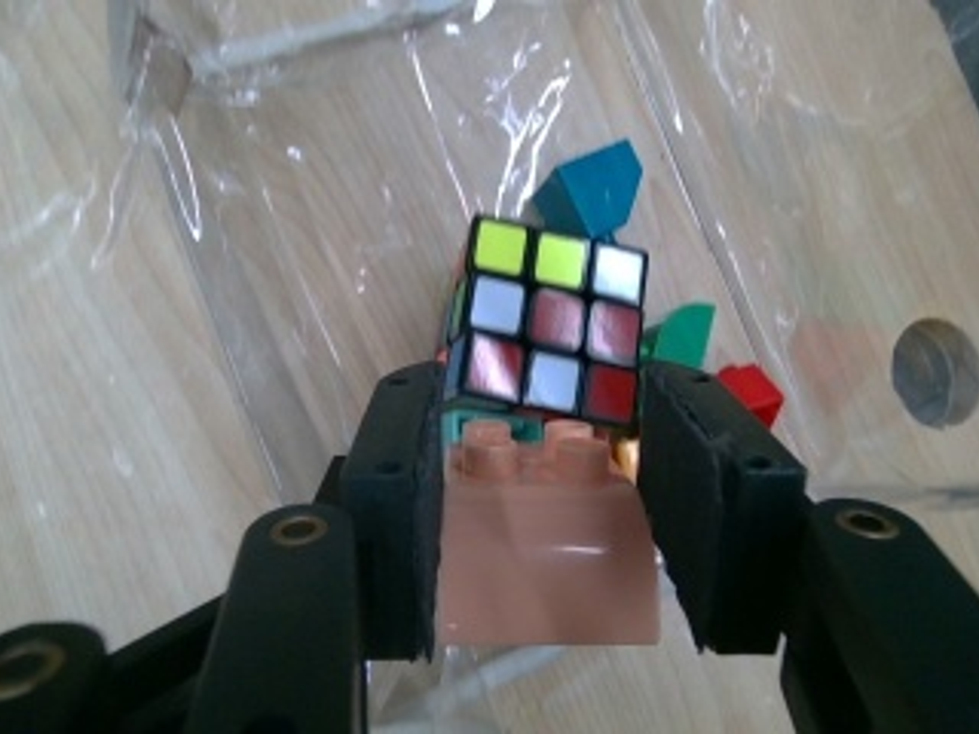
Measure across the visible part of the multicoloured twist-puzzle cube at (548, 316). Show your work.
Physical size ≈ 5.2 cm
Opposite edges: (534, 406), (561, 237)
Apparent size = √((561 − 534)² + (406 − 237)²) = 171 px
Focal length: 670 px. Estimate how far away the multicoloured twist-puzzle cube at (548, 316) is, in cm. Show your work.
Depth = focal length × physical size / apparent size = 670 × 5.2 / 171 = 20.4 cm
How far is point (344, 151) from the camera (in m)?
0.248
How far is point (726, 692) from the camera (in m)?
0.256
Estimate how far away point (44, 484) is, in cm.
21.3
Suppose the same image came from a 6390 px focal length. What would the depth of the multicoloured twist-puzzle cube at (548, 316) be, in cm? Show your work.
Depth = focal length × physical size / apparent size = 6390 × 5.2 / 171 = 194.3 cm
